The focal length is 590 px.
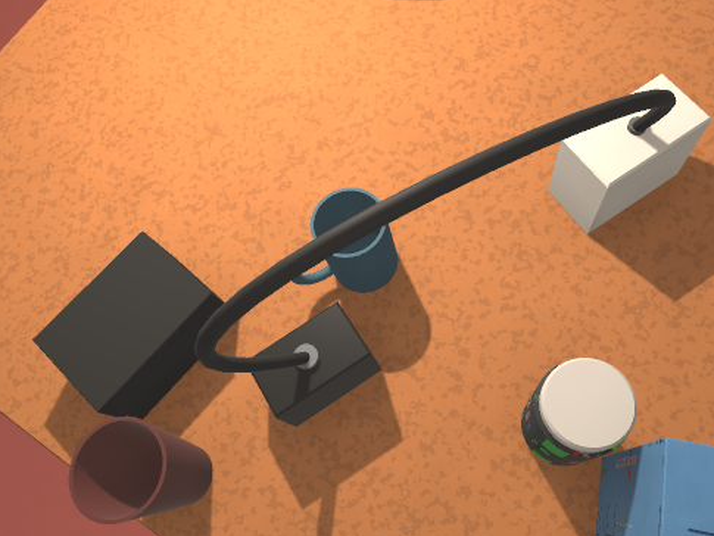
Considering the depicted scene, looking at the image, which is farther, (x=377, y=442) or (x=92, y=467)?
(x=377, y=442)

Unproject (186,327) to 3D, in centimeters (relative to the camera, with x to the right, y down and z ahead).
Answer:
(-14.9, 5.2, 52.2)

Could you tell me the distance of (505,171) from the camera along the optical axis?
590 millimetres

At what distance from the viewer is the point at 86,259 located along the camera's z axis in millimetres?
638

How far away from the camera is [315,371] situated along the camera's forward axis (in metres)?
0.48

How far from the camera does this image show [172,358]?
53.6 cm

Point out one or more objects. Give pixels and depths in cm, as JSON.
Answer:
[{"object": "box", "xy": [673, 526], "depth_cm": 30.4}, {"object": "mug", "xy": [359, 265], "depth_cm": 50.6}, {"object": "jar", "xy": [579, 413], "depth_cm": 37.0}, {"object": "cup", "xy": [134, 470], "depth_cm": 50.5}]

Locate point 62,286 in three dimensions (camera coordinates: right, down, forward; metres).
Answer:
(-0.306, 0.020, 0.631)

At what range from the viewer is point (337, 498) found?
50.3cm

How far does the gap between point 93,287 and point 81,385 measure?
3.45 inches

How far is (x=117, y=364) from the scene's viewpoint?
510 millimetres

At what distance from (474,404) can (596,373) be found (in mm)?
154

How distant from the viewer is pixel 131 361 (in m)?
0.51

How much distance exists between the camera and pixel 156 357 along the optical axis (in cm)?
51.5

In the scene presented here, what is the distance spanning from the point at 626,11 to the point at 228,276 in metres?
0.51

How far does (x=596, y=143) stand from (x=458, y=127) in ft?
0.56
